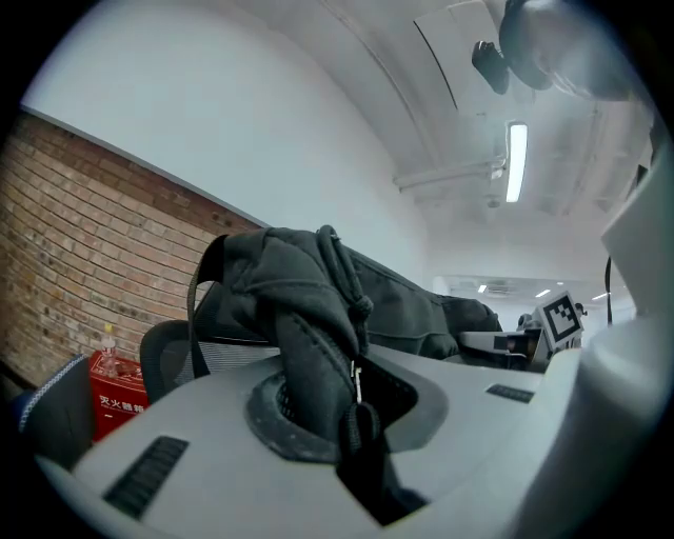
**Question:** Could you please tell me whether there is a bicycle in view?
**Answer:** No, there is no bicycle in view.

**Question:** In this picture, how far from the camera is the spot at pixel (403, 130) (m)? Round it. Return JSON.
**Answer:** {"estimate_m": 1.3}

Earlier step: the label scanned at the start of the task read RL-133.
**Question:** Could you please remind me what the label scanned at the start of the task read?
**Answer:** The label read RL-133.

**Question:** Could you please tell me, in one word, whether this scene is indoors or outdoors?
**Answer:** Indoors

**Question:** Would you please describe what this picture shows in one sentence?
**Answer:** A wide-angle view shows a black fabric item that looks like a bag in front of a pale gripper-like device, with a brick and white wall, a red box with Chinese writing, a mesh-backed chair and a ceiling light in the background.

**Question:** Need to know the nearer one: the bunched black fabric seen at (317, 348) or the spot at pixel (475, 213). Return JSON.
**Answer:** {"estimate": "bunched black fabric seen at (317, 348)"}

